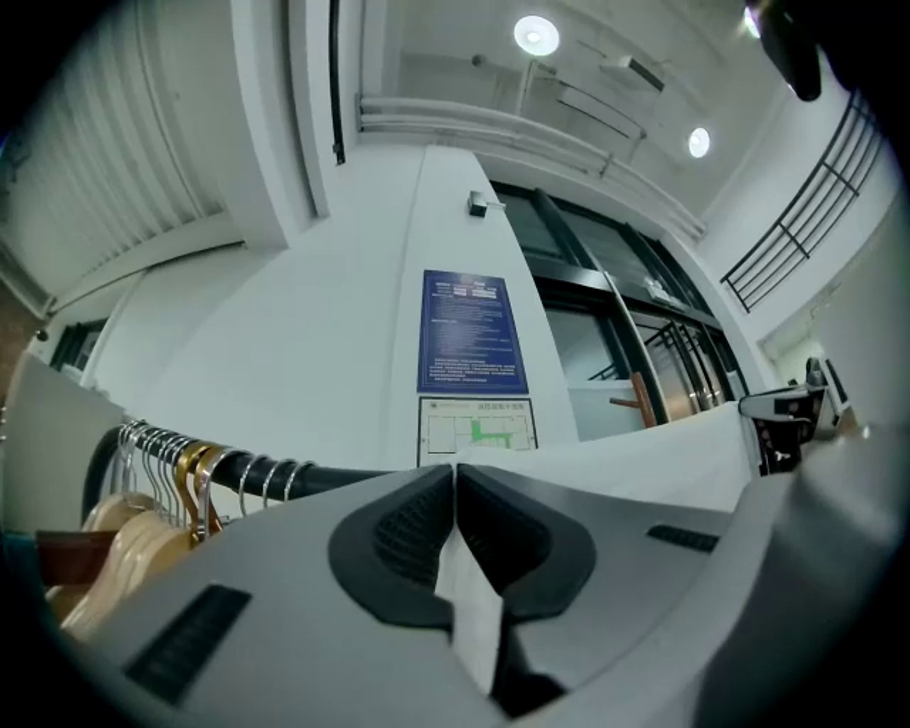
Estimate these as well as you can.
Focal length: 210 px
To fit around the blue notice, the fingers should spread 292 millimeters.
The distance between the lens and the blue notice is 621 millimeters.
